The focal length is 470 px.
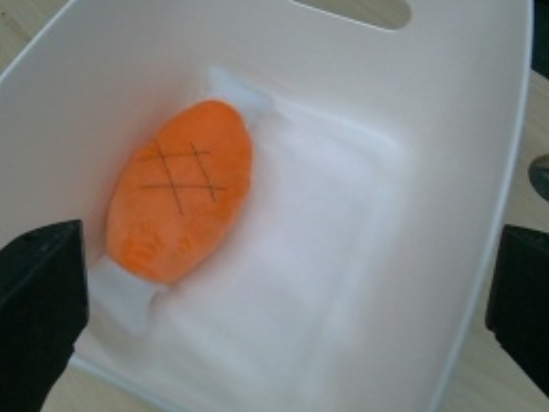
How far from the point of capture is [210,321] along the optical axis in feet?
0.923

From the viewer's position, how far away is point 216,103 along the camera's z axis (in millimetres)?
300

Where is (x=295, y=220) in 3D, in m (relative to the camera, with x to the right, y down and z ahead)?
(0.014, 0.010, 0.319)

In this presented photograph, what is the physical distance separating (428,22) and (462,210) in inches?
5.13

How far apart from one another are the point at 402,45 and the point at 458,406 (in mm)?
222

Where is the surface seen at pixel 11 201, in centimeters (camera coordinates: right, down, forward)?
(-11.5, -0.2, 19.5)

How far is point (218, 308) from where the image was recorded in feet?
0.937

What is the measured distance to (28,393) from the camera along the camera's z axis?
68 mm

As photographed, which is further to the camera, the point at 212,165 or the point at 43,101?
the point at 212,165

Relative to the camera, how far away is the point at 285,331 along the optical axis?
0.925 feet

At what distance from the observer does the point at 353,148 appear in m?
0.351

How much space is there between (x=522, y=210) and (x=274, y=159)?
0.589ft

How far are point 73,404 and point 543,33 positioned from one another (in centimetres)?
174.4

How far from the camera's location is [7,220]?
0.639 feet

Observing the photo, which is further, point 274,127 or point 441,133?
point 274,127

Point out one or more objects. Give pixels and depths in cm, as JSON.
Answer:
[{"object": "orange sushi toy", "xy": [180, 188], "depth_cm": 26.5}]

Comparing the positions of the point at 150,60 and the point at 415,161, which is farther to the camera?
the point at 415,161

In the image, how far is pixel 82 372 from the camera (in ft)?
0.860
